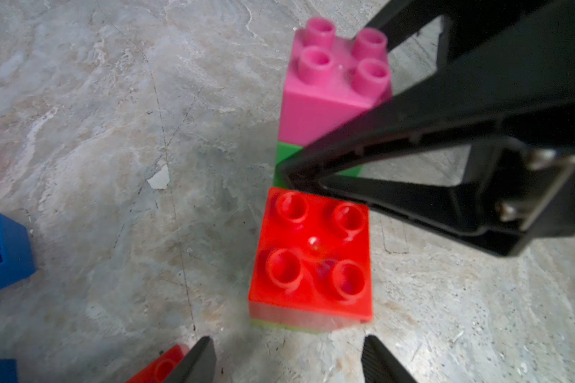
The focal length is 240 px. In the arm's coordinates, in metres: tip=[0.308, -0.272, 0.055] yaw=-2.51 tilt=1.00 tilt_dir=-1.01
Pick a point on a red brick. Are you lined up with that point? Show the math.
Red brick: pixel (311, 254)
Where the gripper would land if lowered straight down: (280, 345)
Offset right in the picture ≈ 0.005 m
Offset up in the picture ≈ 0.024 m
Picture right, in the arm's axes = (cos(yaw), sin(yaw)) = (cos(-2.51), sin(-2.51)) = (-0.807, -0.590)
Picture up, in the arm's axes = (-sin(yaw), cos(yaw)) = (0.590, -0.807)
Move = offset right * picture right + offset up * picture up = 0.005 * (-0.807, -0.590) + 0.024 * (0.590, -0.807) = (0.010, -0.022) m
New position = tip + move = (0.308, -0.272) + (0.010, -0.022) = (0.318, -0.294) m
Distance to move = sqrt(0.010^2 + (-0.022)^2) = 0.024 m
Lined up (within 0.02 m)? 0.024 >= 0.02, so no
